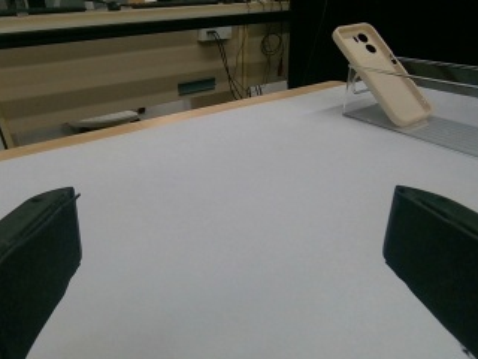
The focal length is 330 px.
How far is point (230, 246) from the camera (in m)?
0.244
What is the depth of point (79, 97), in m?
1.402
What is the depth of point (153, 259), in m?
0.236
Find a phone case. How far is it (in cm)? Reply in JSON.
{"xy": [405, 105], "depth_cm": 42.9}
